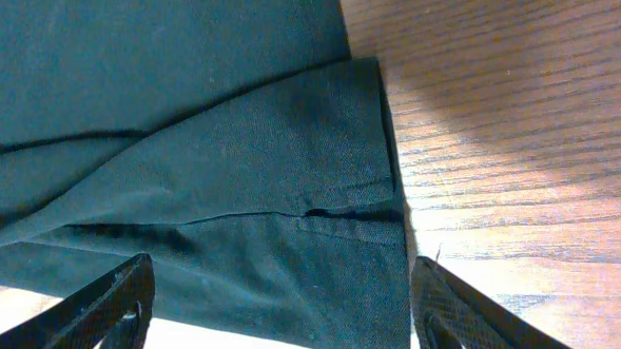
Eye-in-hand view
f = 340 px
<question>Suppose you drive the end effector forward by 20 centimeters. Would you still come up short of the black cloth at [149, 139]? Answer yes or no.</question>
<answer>No</answer>
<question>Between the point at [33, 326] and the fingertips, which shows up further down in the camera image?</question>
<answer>The point at [33, 326]</answer>
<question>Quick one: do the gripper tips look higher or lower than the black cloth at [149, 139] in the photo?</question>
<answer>Lower</answer>
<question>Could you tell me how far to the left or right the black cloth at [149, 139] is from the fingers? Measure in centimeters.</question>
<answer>Left by 7.8 centimeters</answer>
